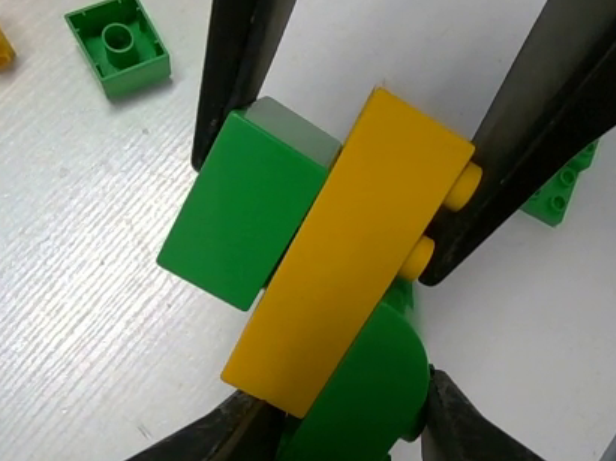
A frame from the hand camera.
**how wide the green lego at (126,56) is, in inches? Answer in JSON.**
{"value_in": 1.3}

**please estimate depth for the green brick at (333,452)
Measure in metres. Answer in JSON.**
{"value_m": 0.125}

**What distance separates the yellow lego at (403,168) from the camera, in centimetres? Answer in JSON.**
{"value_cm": 9.9}

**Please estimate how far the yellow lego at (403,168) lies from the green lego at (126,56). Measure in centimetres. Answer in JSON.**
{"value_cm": 21.3}

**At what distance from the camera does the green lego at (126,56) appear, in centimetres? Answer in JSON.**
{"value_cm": 25.5}

